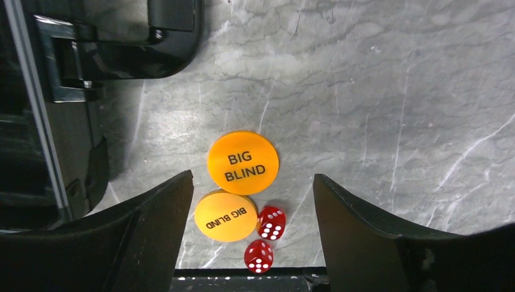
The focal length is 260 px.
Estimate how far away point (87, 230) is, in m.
0.066
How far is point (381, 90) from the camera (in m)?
0.163
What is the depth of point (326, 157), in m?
0.182
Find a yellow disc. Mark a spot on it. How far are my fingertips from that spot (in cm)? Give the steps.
Where the fingertips would meet: pixel (252, 177), depth ≈ 14.9 cm
Yellow disc: pixel (242, 157), depth ≈ 17.8 cm
Ahead = object depth - fingertip depth = 17.8 - 14.9 = 2.9 cm
Right of the fingertips ≈ -0.8 cm
Down from the fingertips ≈ -1.0 cm
Straight-line distance = √(ahead² + right² + down²) = √(2.9² + (-0.8)² + (-1.0)²) = 3.2 cm
